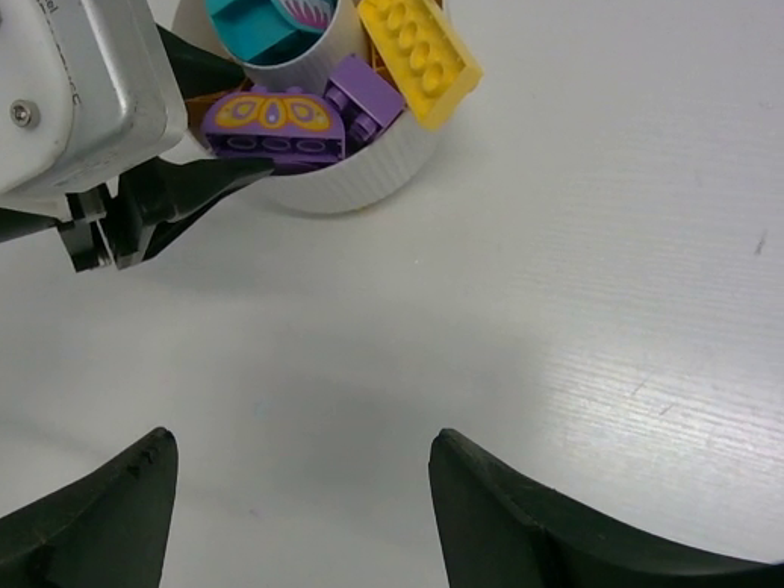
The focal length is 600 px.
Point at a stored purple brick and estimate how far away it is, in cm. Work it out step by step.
Position in the image: (365, 97)
Endpoints: (333, 74), (386, 127)
Apparent size = √((386 - 333)² + (127 - 74)²) = 75 px
True size ≈ 3.1 cm
Distance from the camera = focal length × true size / apparent size = 600 × 3.1 / 75 = 24.8 cm
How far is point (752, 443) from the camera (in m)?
0.303
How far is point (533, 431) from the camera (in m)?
0.336
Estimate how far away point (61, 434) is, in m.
0.440
